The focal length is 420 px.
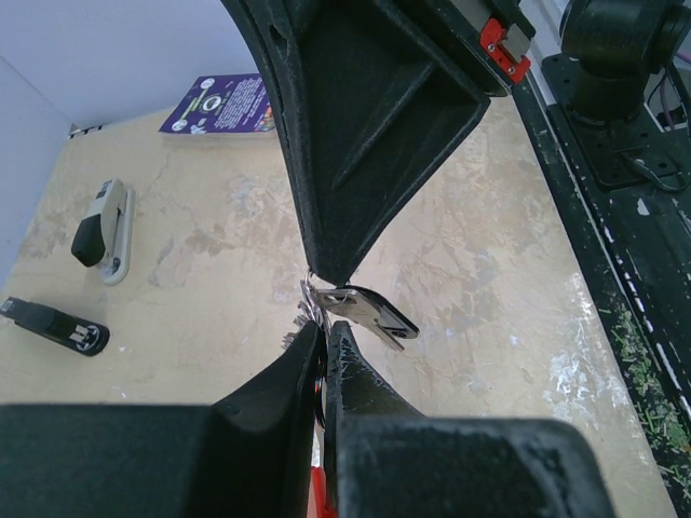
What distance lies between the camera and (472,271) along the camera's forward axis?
0.396 m

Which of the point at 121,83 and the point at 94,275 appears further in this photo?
the point at 121,83

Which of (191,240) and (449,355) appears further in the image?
(191,240)

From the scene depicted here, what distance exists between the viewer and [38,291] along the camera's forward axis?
547 millimetres

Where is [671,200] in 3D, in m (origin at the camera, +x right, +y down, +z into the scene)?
(0.287, -0.056, 0.372)

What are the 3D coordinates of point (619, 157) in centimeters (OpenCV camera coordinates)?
(25.9, -10.2, 40.2)

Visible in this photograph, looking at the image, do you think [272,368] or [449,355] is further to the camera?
[449,355]

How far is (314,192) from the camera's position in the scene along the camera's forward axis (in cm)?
13.3

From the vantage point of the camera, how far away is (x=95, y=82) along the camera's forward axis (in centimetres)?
69.5

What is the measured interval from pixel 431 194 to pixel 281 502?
1.376 feet

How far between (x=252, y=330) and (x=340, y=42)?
350 millimetres

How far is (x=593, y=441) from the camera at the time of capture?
30.4 cm

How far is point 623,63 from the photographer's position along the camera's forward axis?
1.129 ft

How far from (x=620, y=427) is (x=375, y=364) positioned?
0.631 feet

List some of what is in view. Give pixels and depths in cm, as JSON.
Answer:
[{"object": "flat key", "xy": [369, 313], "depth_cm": 17.2}]

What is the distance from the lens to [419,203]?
451mm

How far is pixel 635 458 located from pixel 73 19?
0.843 metres

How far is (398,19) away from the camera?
0.112 meters
